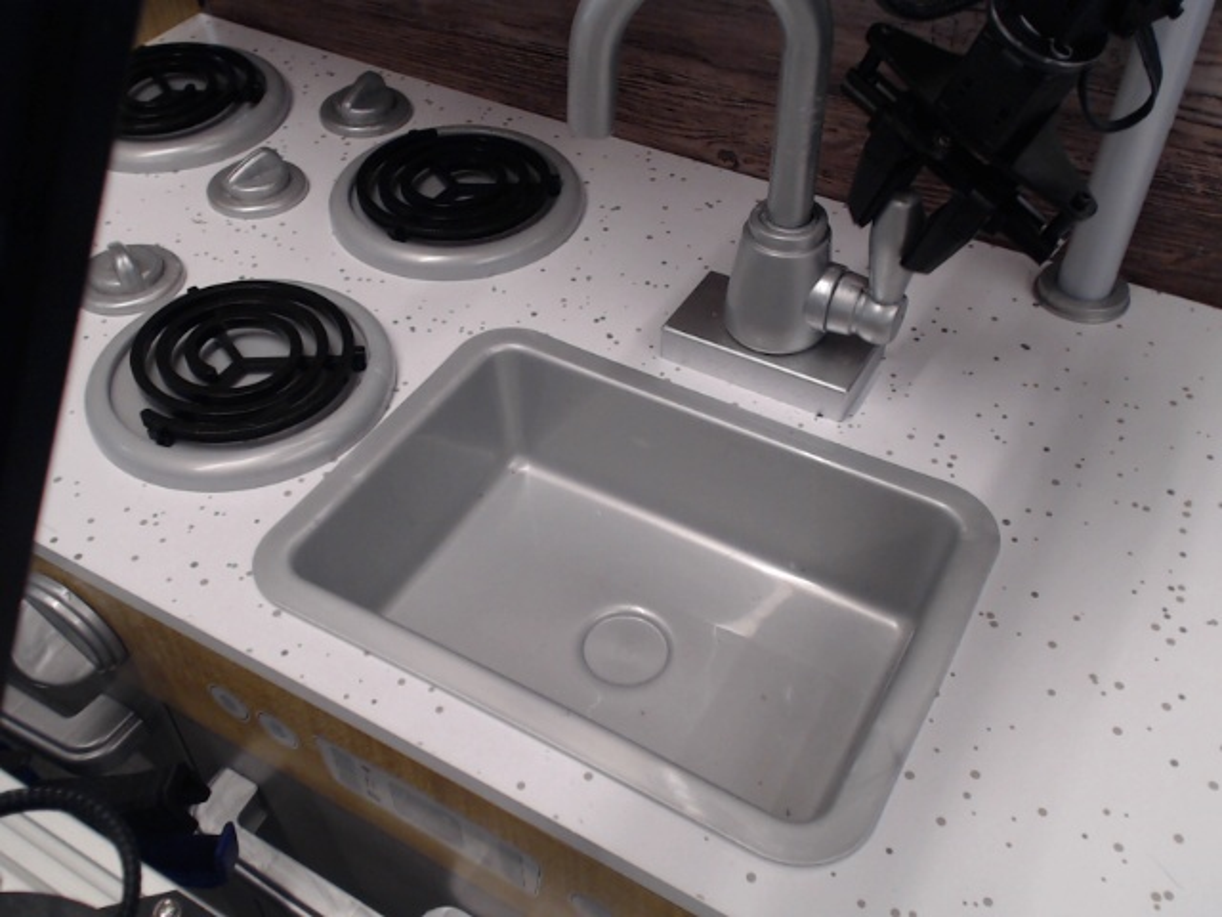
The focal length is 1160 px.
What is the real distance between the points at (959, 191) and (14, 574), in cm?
35.0
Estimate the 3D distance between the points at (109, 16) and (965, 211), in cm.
34.2
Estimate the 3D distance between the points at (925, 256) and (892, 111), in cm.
5.6
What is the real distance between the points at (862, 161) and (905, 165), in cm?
2.0
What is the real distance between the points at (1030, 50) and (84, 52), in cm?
30.9
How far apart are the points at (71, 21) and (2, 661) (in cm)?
9.2
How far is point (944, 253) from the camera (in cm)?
43.5
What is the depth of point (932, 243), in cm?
43.7
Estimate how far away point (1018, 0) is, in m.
0.366
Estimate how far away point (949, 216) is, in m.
0.424
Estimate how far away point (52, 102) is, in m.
0.133
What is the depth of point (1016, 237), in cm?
42.0
